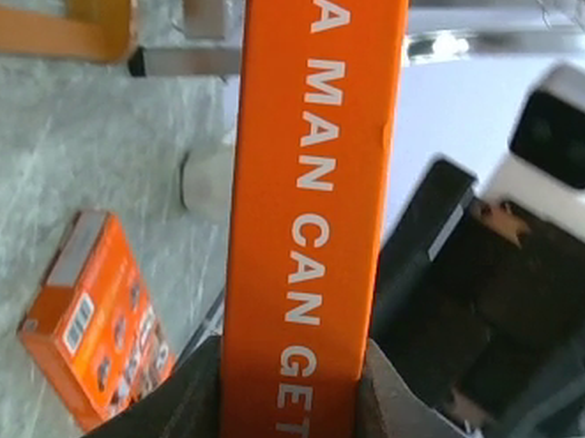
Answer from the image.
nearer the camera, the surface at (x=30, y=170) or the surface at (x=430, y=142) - The surface at (x=30, y=170).
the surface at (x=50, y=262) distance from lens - 419 mm.
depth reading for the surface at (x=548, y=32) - 543 mm.
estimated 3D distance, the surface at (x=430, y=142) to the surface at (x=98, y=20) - 455 mm.
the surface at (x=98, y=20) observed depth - 421 mm.
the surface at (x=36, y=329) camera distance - 387 mm.
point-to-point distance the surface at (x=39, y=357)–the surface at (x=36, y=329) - 24 mm.
